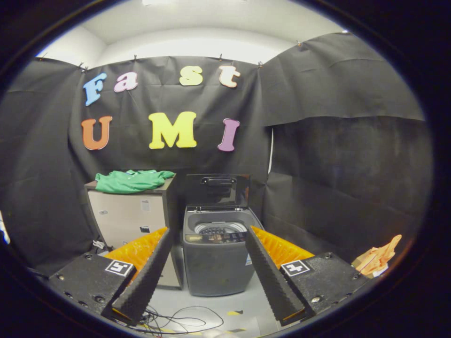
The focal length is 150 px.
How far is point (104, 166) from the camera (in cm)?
102.6
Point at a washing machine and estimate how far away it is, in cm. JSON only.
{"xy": [220, 217], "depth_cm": 81.9}
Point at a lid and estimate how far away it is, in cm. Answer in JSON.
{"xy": [214, 190], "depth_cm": 83.5}
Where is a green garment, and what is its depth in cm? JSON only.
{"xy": [128, 182], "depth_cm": 55.5}
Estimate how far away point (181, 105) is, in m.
1.039
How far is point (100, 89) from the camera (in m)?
0.845
